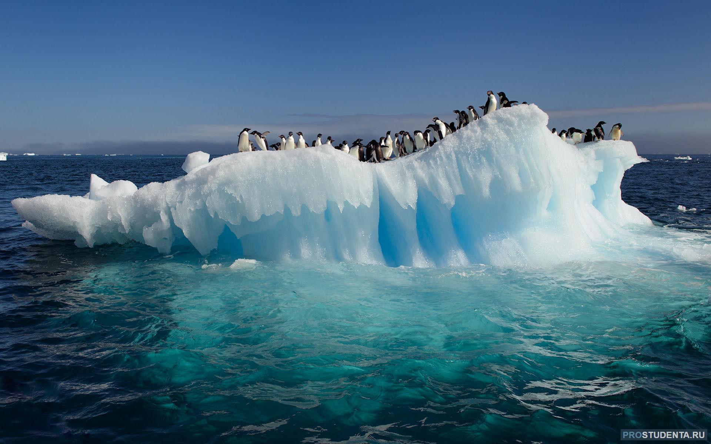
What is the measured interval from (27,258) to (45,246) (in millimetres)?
1436

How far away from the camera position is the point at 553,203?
30.4 ft

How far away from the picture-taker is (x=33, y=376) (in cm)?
500

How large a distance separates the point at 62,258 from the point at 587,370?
1096cm

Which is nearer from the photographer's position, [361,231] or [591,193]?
[361,231]

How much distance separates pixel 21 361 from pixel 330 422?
13.3 ft

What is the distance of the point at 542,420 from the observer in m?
3.99

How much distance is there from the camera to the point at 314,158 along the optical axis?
832 centimetres

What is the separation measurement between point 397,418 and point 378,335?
1733 millimetres

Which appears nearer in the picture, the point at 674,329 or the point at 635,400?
the point at 635,400

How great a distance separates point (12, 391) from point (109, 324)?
170 cm

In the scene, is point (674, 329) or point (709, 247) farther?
point (709, 247)

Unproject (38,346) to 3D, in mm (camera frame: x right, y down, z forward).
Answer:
(-4180, 1637, 5762)

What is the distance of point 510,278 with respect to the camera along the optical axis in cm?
784

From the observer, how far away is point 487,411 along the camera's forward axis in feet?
13.6

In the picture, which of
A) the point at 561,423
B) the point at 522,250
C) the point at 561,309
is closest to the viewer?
the point at 561,423

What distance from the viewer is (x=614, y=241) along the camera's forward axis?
431 inches

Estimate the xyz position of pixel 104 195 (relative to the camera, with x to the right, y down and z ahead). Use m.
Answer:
(-7.01, -0.73, 12.20)

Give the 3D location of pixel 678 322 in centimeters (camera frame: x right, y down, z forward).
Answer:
(443, 138, 600)

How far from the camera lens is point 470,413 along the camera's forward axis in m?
4.14

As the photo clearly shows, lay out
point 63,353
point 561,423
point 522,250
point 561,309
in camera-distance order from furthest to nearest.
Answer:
point 522,250
point 561,309
point 63,353
point 561,423

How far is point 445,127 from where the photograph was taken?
1797 centimetres

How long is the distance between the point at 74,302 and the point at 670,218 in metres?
18.7
